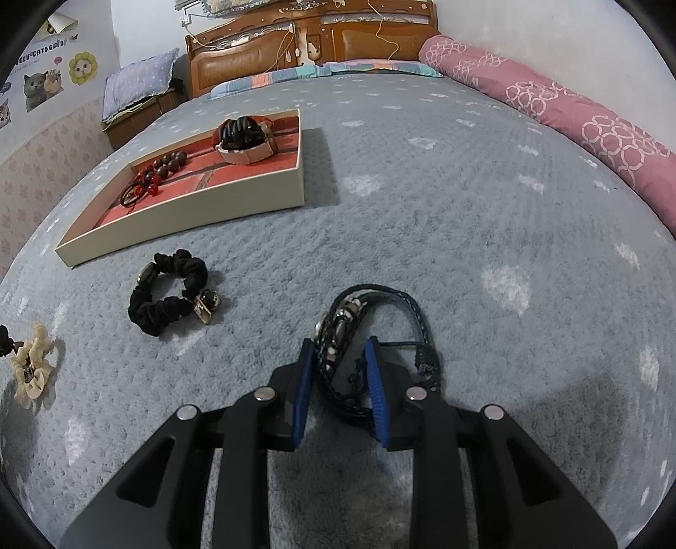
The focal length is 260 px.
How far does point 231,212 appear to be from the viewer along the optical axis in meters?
0.196

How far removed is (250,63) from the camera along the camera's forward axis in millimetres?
1200

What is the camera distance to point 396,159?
0.252m

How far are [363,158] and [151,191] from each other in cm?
27.0

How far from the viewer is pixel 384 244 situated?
16.7cm

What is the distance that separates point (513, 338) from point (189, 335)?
0.597 feet

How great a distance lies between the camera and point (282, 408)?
0.072 m

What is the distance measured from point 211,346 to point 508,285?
0.177 m

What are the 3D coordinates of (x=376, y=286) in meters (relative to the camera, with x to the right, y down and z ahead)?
(0.020, 0.005, 0.136)

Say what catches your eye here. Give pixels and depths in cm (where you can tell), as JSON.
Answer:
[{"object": "black leather bracelet", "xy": [380, 333]}, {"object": "jewelry tray", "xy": [190, 213], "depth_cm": 18.9}]

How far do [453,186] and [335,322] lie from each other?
0.173 m

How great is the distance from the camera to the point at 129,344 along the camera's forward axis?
129 millimetres

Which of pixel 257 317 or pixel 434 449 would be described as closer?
pixel 434 449

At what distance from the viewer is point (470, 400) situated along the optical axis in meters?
0.096

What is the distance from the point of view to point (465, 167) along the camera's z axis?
236mm

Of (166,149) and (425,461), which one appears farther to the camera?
(166,149)

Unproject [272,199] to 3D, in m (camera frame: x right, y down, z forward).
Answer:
(-0.052, -0.061, 0.195)

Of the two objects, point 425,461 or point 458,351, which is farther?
point 458,351
